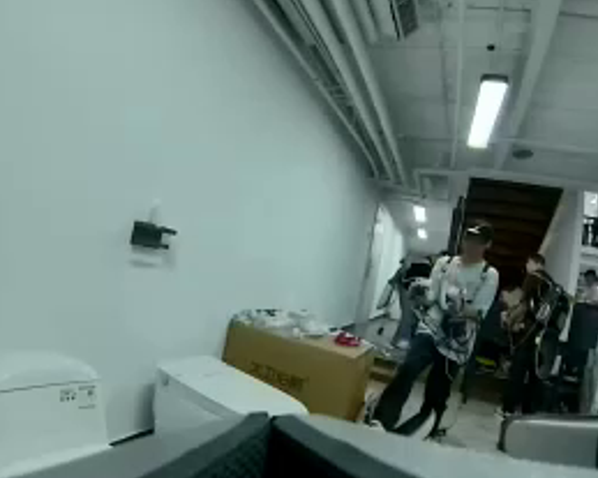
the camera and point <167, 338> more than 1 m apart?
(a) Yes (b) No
(a)
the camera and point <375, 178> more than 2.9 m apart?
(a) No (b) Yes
(b)
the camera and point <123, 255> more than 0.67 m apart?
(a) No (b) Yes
(b)
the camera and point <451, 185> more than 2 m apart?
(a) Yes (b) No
(a)
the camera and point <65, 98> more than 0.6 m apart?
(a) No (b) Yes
(b)
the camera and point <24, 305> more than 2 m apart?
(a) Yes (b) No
(b)
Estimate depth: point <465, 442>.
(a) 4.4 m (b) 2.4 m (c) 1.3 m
(b)
